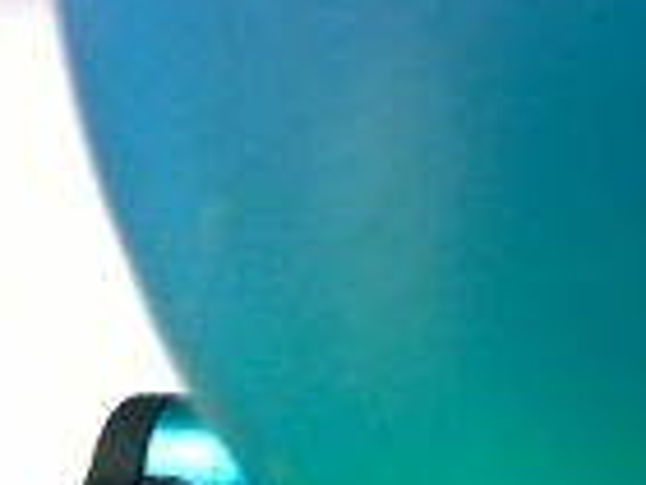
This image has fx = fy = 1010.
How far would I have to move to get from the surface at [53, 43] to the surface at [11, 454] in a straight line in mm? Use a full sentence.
The distance from the surface at [53, 43] to the surface at [11, 454] is 193 mm.
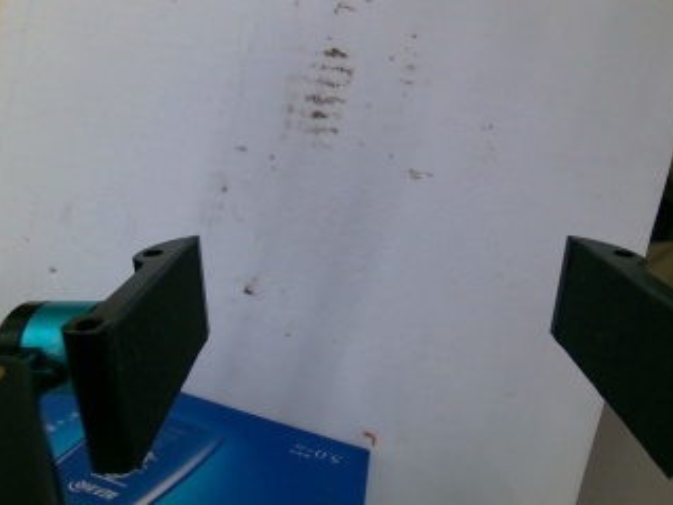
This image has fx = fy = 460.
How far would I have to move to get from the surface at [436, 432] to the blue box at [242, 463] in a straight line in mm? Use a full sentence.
The distance from the surface at [436, 432] to the blue box at [242, 463] is 133 mm.
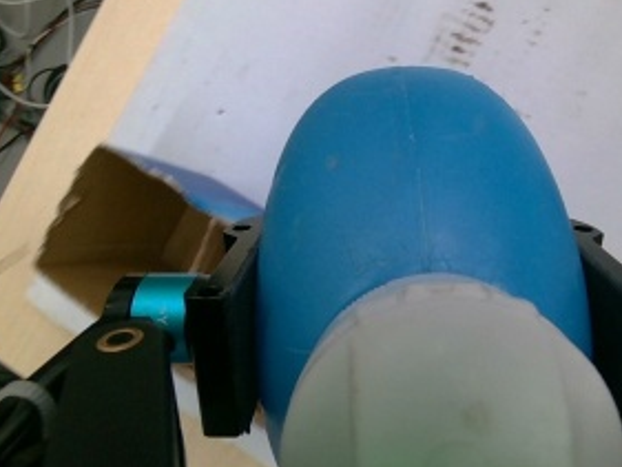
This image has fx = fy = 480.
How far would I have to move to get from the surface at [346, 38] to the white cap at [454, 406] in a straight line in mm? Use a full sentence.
The distance from the surface at [346, 38] to the white cap at [454, 406] is 451 mm.
